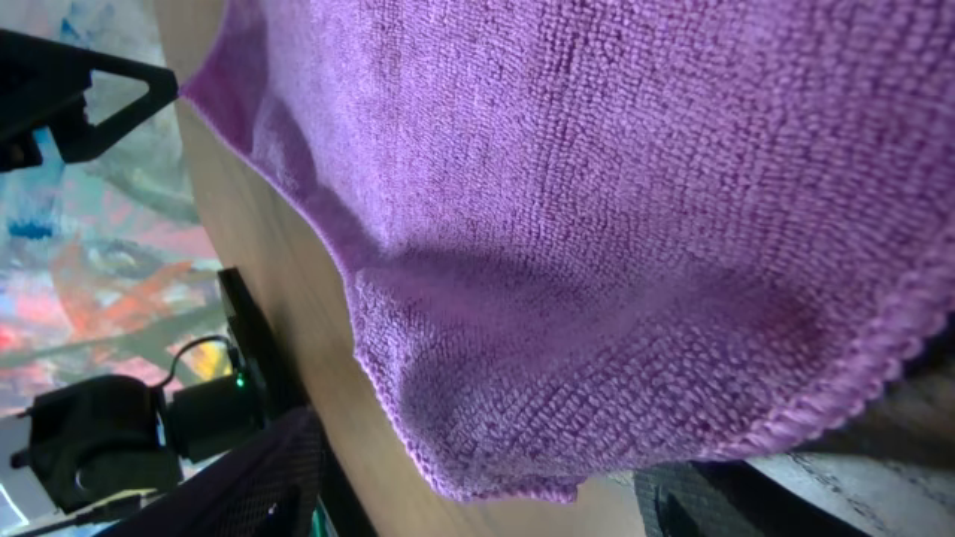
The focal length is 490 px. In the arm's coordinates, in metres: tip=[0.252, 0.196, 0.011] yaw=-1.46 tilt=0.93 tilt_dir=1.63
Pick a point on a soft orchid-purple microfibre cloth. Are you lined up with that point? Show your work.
Soft orchid-purple microfibre cloth: at (618, 188)
Spot straight below the gripper: (472, 444)
Gap right in the picture ~ 0.007 m
Gap up in the picture ~ 0.048 m
Picture right, in the arm's axes = (cos(yaw), sin(yaw)) = (cos(-1.46), sin(-1.46)) = (0.111, -0.994)
Picture up, in the arm's axes = (-sin(yaw), cos(yaw)) = (0.994, 0.111)
Move = gap right * picture right + gap up * picture up = 0.007 * (0.111, -0.994) + 0.048 * (0.994, 0.111) = (0.048, -0.002) m
Goal = tip + move = (0.252, 0.196) + (0.048, -0.002) = (0.300, 0.194) m
Distance to move = sqrt(0.048**2 + (-0.002)**2) = 0.048 m
Lined up (within 0.02 m)? 0.048 >= 0.02, so no
